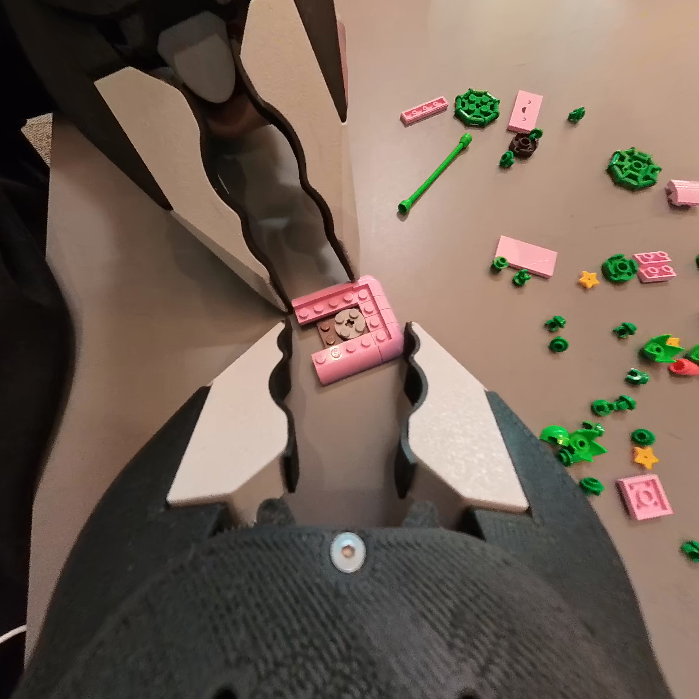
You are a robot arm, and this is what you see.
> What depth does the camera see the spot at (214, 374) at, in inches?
5.9 in
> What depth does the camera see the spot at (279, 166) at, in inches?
7.2 in
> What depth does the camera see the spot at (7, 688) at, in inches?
4.8 in
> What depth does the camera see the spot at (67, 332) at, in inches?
6.0 in
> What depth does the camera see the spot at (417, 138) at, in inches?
7.4 in
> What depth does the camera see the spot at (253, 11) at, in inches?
3.8 in
